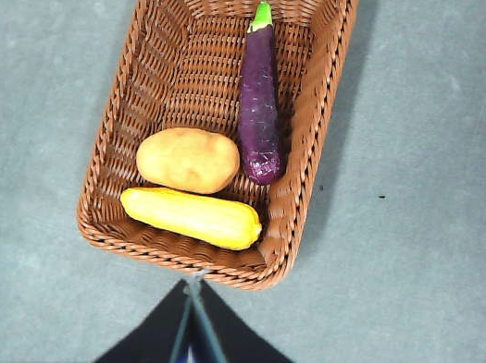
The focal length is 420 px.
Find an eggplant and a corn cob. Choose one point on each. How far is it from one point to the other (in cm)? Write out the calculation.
Eggplant: pixel (260, 102), depth ≈ 36.5 cm
Corn cob: pixel (191, 217), depth ≈ 35.7 cm
Difference across the image ≈ 11.7 cm
Depth difference = 36.5 - 35.7 = 0.8 cm
Distance = √(difference across the image² + depth difference²) = √(11.7² + 0.8²) = 11.7 cm
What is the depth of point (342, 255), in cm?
37.6
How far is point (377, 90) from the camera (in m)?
0.40
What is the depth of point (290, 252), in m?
0.32
